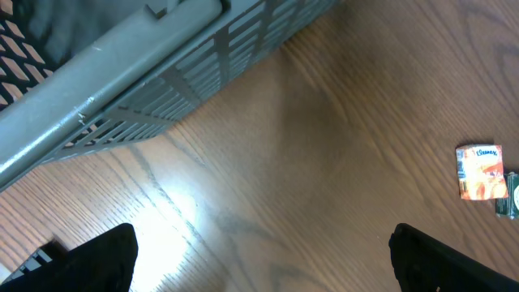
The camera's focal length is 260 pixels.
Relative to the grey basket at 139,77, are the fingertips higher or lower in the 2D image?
Lower
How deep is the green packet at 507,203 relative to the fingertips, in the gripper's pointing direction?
22.7 centimeters
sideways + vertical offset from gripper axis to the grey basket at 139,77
Left by 5.4 centimeters / up by 4.8 centimeters
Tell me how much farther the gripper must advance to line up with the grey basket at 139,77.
4.8 centimeters
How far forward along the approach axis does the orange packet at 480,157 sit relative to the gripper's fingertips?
24.2 centimeters
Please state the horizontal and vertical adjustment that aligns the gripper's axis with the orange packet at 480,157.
Right by 29.8 centimeters / down by 9.7 centimeters
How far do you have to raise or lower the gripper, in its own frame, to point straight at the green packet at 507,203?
Down by 16.4 centimeters
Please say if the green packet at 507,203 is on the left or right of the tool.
Right
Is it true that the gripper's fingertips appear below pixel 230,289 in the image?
No
